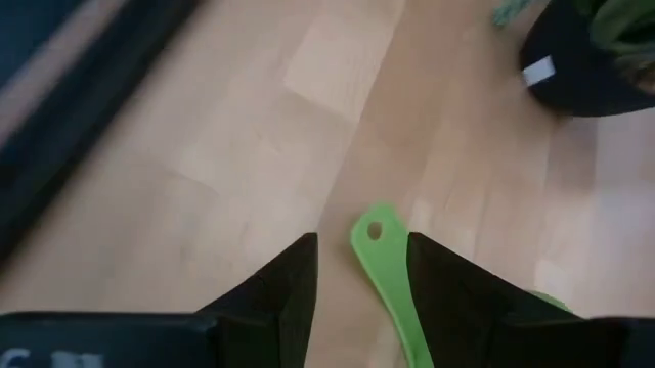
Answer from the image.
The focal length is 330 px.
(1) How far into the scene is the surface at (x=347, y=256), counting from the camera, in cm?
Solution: Close to 16.5 centimetres.
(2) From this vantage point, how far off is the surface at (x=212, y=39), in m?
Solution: I'd say 0.168 metres.
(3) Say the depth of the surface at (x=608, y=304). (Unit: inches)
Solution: 8.8 inches.
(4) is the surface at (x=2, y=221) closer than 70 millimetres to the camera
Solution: nope
